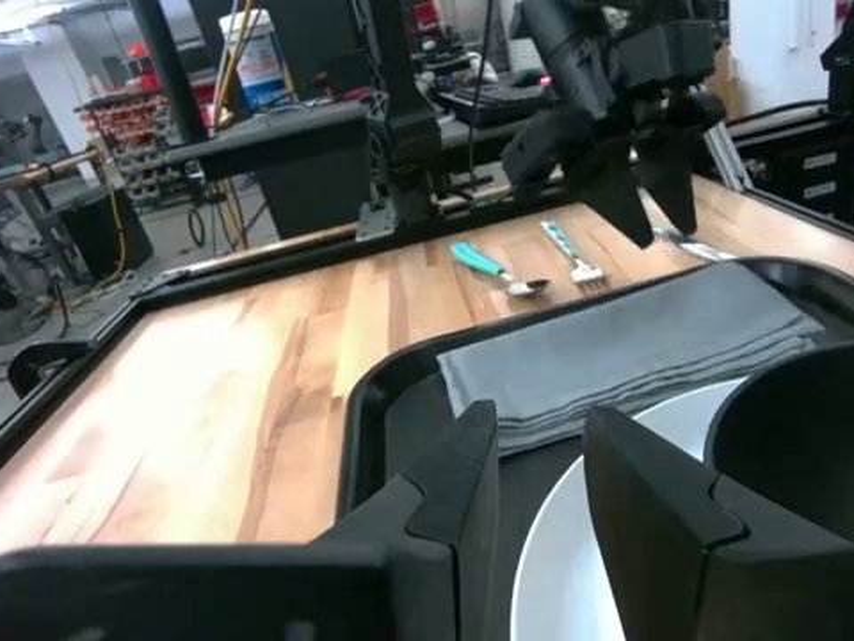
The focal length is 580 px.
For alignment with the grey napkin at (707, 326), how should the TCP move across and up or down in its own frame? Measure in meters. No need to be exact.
It's 0.14 meters right and 0.08 meters down in the gripper's frame.

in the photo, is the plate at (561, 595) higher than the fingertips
No.

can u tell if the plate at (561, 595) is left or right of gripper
Right, that's it.

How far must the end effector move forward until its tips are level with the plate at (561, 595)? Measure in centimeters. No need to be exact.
8 centimeters in the pointing direction.

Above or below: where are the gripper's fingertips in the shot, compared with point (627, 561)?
The gripper's fingertips appear above point (627, 561) in the shot.

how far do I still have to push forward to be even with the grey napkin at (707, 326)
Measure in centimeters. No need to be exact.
27 centimeters.

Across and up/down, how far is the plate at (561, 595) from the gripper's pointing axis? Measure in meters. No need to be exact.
The sideways and vertical offset from the gripper's axis to the plate at (561, 595) is 0.02 meters right and 0.12 meters down.

